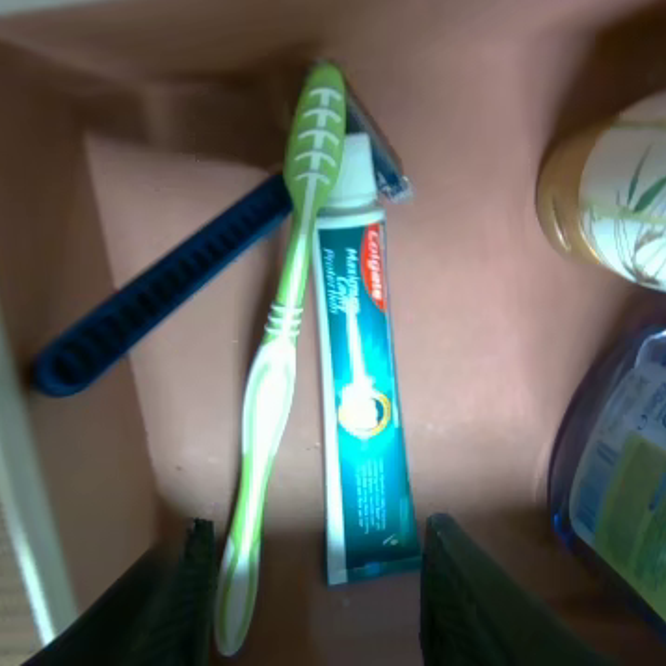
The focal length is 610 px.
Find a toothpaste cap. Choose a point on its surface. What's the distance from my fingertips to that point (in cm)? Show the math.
Where the fingertips would meet: at (296, 546), depth ≈ 9.5 cm
Toothpaste cap: at (354, 194), depth ≈ 16.6 cm
Forward = object depth - fingertip depth = 16.6 - 9.5 = 7.1 cm
Right of the fingertips ≈ 1.5 cm
Down from the fingertips ≈ -7.2 cm
Total distance = √(forward² + right² + down²) = √(7.1² + 1.5² + (-7.2)²) = 10.2 cm
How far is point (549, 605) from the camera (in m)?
0.216
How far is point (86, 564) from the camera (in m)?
0.124
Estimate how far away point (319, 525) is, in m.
0.204
